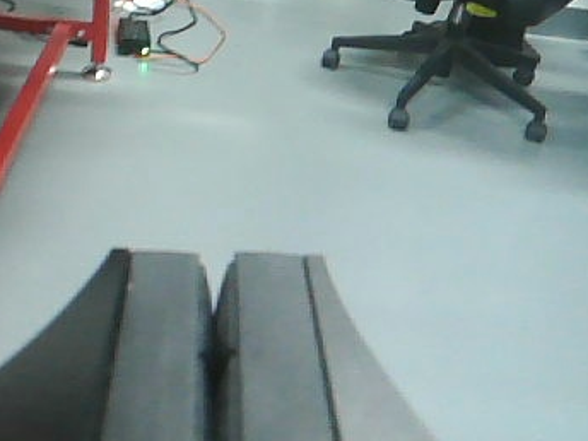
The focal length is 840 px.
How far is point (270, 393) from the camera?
92 mm

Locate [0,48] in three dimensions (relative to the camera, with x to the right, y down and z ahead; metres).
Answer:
(-0.802, -0.468, 2.211)

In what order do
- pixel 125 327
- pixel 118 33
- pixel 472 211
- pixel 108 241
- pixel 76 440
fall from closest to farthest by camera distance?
1. pixel 76 440
2. pixel 125 327
3. pixel 108 241
4. pixel 472 211
5. pixel 118 33

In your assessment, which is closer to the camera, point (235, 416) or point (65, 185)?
point (235, 416)

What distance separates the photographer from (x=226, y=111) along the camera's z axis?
2160 millimetres

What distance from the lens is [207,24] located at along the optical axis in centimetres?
266.4

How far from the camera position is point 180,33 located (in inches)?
101.26

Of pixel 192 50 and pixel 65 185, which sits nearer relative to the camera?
pixel 65 185

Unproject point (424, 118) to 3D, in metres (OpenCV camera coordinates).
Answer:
(0.357, -0.281, 2.345)

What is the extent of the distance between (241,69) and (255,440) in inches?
93.36

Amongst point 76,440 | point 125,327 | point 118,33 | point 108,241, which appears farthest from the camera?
point 118,33

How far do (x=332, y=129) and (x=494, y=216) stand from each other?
1.524 ft

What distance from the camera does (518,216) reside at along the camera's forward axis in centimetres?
199.8

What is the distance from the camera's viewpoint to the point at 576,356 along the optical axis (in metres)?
1.60

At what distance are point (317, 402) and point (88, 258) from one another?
58.68 inches

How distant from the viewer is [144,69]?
7.494ft

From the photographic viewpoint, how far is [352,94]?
2.39m

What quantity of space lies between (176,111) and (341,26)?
3.147 ft

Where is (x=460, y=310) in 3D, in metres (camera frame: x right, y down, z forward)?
(0.306, 0.163, 1.644)

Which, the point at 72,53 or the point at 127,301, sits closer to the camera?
the point at 127,301

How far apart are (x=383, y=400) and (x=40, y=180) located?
1710mm

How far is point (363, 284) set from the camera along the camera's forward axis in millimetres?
1643

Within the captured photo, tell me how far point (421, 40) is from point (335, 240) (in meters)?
0.97
